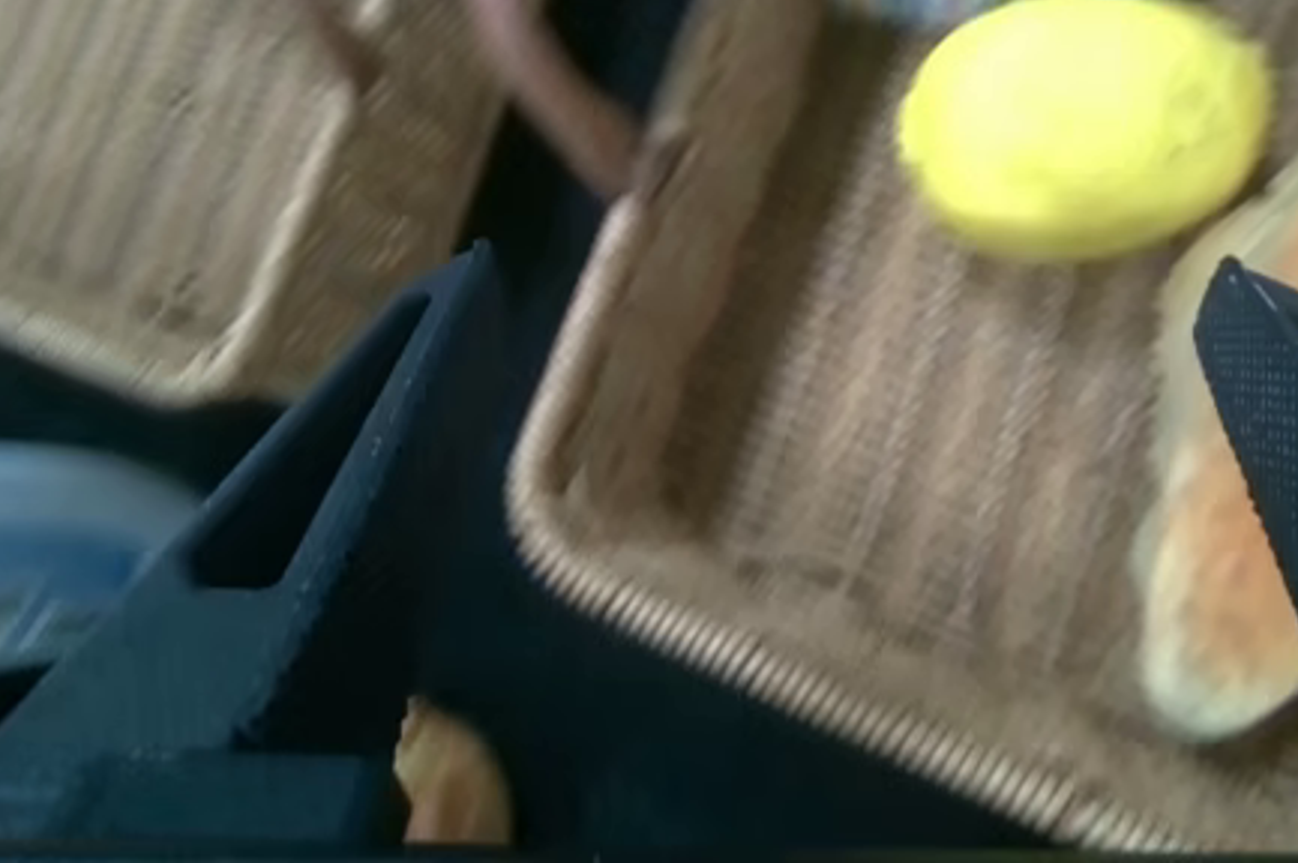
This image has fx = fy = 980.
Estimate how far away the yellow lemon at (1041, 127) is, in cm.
20.5
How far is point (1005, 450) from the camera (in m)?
0.252
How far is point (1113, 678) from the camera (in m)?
0.234
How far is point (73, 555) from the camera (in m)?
0.264
